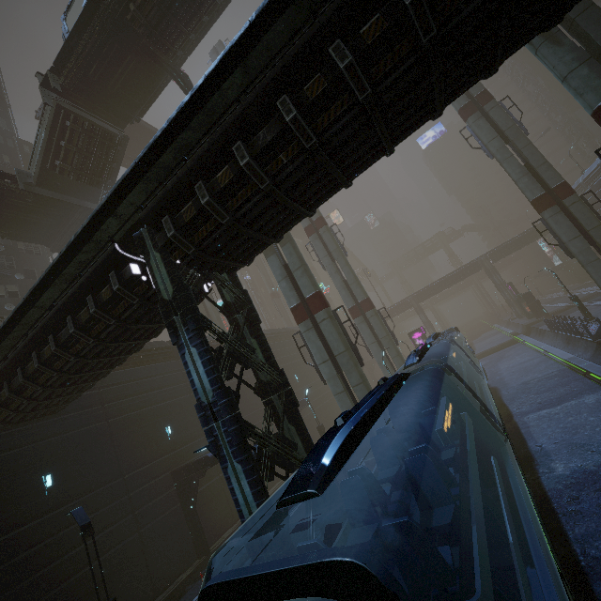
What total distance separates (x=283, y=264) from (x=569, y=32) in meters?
16.0

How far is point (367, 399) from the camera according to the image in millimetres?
5672

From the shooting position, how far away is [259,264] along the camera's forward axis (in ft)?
173

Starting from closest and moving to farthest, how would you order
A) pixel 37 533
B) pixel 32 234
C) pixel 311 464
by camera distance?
pixel 311 464 < pixel 37 533 < pixel 32 234

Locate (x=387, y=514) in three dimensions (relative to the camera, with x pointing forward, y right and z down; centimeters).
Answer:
(541, 157, 385)

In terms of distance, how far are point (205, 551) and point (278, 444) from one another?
14.7 metres

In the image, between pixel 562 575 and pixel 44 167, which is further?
pixel 44 167

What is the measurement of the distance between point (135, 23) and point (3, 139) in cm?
2926

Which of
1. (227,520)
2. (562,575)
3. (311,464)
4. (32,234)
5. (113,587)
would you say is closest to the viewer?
(311,464)

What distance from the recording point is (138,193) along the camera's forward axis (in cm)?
786

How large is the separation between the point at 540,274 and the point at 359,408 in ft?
271

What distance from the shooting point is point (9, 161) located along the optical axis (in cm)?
3331

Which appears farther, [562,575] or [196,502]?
[196,502]

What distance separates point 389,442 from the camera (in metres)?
6.60

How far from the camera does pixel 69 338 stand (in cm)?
1014

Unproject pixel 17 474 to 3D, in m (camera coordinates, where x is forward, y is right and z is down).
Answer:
(13.38, -12.61, 7.76)

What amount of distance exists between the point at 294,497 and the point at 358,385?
1323cm

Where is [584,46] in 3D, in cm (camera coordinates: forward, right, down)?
(1211, 1145, -1024)

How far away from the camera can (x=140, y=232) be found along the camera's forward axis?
8938 millimetres

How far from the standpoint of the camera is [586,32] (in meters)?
11.7

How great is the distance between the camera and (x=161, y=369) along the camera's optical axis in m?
21.6

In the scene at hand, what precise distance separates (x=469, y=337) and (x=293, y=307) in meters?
68.5

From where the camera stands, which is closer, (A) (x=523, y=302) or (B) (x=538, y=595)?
(B) (x=538, y=595)
